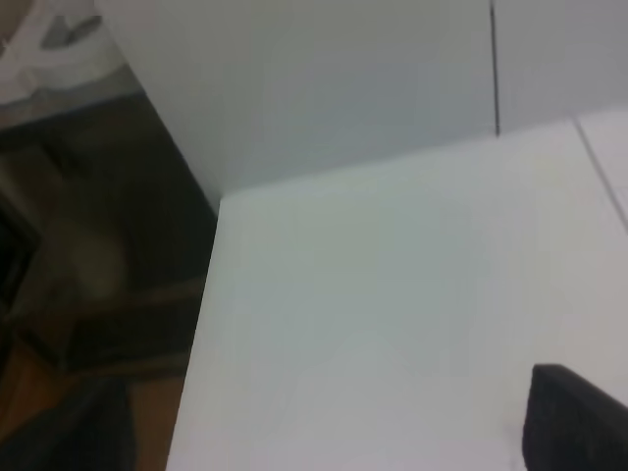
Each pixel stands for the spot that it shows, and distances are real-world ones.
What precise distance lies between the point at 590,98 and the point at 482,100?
0.13 metres

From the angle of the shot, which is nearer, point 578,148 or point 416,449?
point 416,449

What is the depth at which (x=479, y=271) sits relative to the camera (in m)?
0.61

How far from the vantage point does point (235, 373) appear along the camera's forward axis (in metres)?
0.61

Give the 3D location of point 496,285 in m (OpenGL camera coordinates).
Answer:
(0.180, -0.052, -0.589)

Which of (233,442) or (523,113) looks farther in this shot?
(523,113)

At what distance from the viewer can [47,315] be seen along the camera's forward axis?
1438 mm

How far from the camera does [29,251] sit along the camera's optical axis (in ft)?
4.65

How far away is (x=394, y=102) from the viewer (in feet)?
2.42

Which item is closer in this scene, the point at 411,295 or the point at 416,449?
the point at 416,449

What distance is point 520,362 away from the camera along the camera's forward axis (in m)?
0.53

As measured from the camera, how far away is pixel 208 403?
1.954ft

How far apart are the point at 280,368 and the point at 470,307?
197mm

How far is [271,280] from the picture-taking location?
68.2 centimetres

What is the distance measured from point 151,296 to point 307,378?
870 millimetres

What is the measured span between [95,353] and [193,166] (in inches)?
31.50

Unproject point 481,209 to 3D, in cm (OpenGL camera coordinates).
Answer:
(18.5, 2.5, -65.9)

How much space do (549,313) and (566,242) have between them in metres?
0.09

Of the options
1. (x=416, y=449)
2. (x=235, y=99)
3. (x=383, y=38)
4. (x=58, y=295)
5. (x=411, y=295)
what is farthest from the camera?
(x=58, y=295)

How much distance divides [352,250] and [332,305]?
0.08 m

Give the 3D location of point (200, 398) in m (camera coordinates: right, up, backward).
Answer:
(-0.113, -0.167, -0.602)

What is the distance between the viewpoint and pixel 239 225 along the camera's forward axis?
767 mm

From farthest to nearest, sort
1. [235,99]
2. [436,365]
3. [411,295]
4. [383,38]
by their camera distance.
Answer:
[235,99] → [383,38] → [411,295] → [436,365]
